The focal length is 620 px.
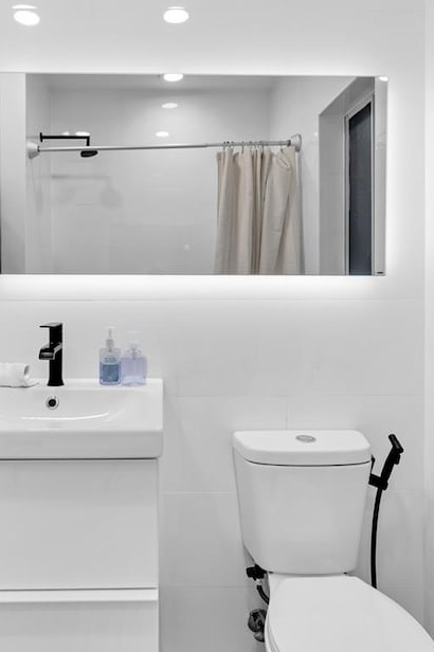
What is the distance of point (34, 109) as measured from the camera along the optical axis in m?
1.75

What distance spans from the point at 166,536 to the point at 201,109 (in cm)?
125

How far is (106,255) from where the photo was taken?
1.78 m

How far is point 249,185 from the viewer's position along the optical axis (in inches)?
71.1

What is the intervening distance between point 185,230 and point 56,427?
76 centimetres

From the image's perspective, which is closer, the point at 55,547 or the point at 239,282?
the point at 55,547

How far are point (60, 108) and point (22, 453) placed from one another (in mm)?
1031

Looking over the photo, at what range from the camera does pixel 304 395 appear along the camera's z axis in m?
1.87

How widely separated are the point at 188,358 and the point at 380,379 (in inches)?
22.5

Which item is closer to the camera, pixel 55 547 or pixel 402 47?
pixel 55 547

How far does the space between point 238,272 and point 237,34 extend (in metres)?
0.70

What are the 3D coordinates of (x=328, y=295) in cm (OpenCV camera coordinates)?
(33, -9, 186)

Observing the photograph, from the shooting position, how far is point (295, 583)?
154cm

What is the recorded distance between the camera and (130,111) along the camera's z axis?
1.77m

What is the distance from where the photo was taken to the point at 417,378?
6.22ft

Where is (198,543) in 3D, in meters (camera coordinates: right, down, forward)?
(-0.06, 0.64, 1.85)

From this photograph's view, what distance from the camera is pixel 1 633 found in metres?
1.26

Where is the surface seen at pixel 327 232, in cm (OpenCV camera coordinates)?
(32, -27, 183)

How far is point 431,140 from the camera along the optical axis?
6.03ft

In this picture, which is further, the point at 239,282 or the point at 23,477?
the point at 239,282

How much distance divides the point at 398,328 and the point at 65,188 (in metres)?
1.06
